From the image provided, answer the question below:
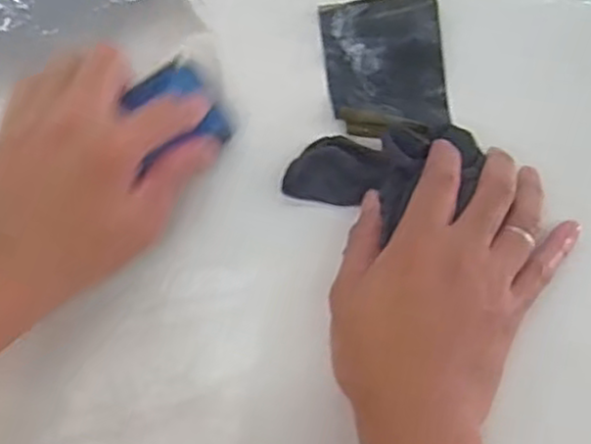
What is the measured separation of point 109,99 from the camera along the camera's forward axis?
14.95 inches

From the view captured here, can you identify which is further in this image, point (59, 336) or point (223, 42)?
point (223, 42)

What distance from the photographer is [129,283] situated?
1.339 feet

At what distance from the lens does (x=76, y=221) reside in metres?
0.358

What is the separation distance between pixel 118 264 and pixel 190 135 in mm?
82

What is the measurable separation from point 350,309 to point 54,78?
19.6 centimetres

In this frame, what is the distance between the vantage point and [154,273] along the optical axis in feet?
1.350

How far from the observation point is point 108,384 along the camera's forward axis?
0.393 metres

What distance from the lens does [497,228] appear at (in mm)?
376

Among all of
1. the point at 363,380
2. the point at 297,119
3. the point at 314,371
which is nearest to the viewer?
the point at 363,380

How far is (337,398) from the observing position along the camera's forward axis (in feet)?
1.263

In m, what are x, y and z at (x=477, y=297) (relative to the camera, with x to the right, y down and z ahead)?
(0.089, 0.037, 0.357)

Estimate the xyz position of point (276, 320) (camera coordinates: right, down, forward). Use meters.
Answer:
(-0.011, 0.054, 0.405)

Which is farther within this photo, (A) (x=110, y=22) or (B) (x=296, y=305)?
(A) (x=110, y=22)

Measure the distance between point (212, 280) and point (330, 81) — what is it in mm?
146

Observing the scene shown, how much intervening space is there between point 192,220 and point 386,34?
0.572ft

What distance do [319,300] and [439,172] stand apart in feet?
0.315

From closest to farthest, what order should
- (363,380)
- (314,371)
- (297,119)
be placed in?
(363,380), (314,371), (297,119)

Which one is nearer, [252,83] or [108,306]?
[108,306]

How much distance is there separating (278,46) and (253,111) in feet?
0.174

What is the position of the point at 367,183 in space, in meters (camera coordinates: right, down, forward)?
(0.041, -0.022, 0.415)

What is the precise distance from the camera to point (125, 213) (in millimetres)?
378

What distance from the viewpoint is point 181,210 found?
418 mm
